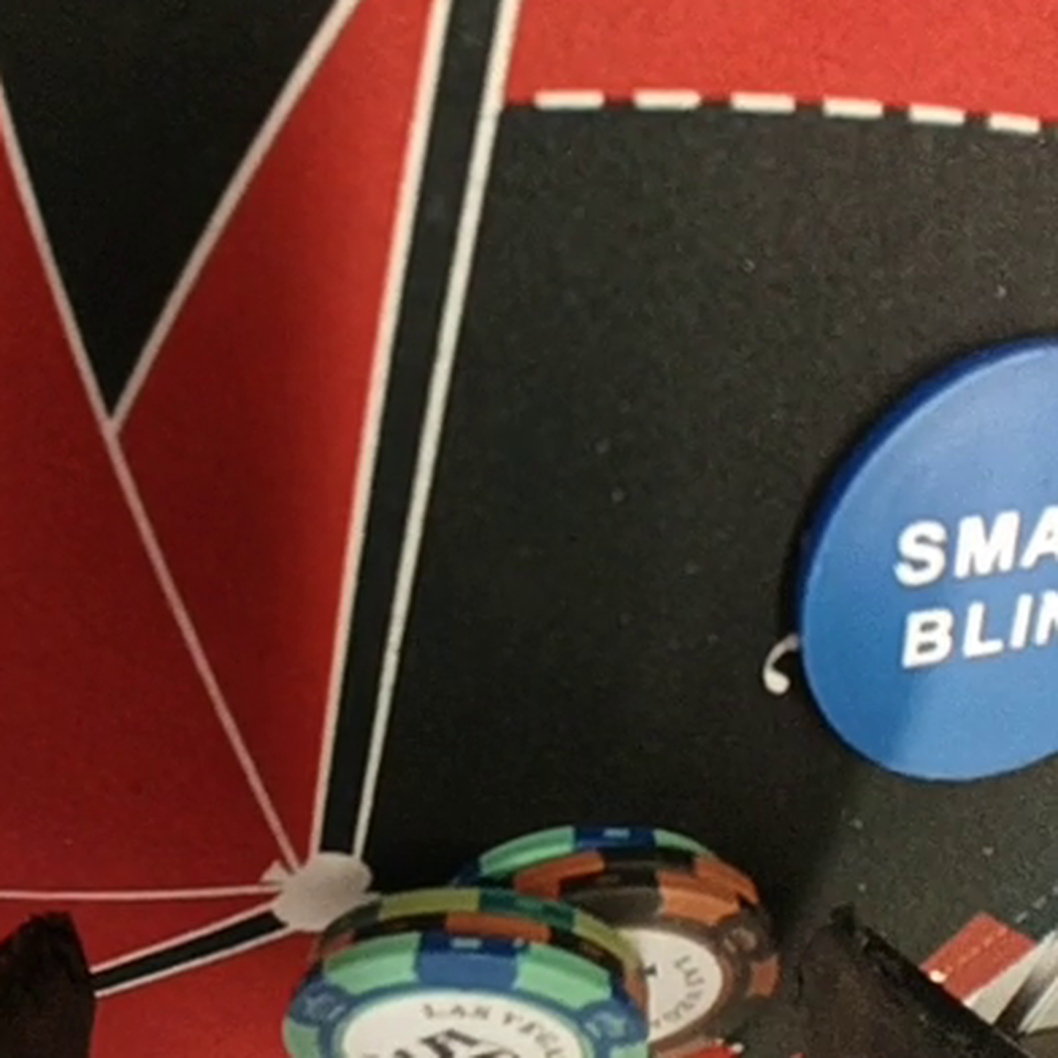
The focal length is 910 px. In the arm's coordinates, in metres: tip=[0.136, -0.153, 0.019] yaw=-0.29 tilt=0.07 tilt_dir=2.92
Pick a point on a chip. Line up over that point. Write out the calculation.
Chip: at (428, 1029)
Spot straight below the gripper: (442, 982)
Gap right in the picture ~ -0.001 m
Gap up in the picture ~ 0.003 m
Picture right, in the arm's axes = (cos(yaw), sin(yaw)) = (cos(-0.29), sin(-0.29)) = (0.958, -0.286)
Picture up, in the arm's axes = (-sin(yaw), cos(yaw)) = (0.286, 0.958)
Move = gap right * picture right + gap up * picture up = -0.001 * (0.958, -0.286) + 0.003 * (0.286, 0.958) = (0.000, 0.003) m
Goal = tip + move = (0.136, -0.153) + (0.000, 0.003) = (0.136, -0.150) m
Length of the move = sqrt(0.000**2 + 0.003**2) = 0.003 m
Lined up to begin with (within 0.02 m)? 0.003 < 0.02, so yes
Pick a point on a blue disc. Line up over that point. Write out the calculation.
Blue disc: at (1013, 542)
Spot straight below the gripper: (442, 982)
Gap right in the picture ~ 0.053 m
Gap up in the picture ~ 0.053 m
Picture right, in the arm's axes = (cos(yaw), sin(yaw)) = (cos(-0.29), sin(-0.29)) = (0.958, -0.286)
Picture up, in the arm's axes = (-sin(yaw), cos(yaw)) = (0.286, 0.958)
Move = gap right * picture right + gap up * picture up = 0.053 * (0.958, -0.286) + 0.053 * (0.286, 0.958) = (0.066, 0.036) m
Goal = tip + move = (0.136, -0.153) + (0.066, 0.036) = (0.202, -0.117) m
Length of the move = sqrt(0.066**2 + 0.036**2) = 0.075 m
Lined up to begin with (within 0.02 m)? 0.075 >= 0.02, so no
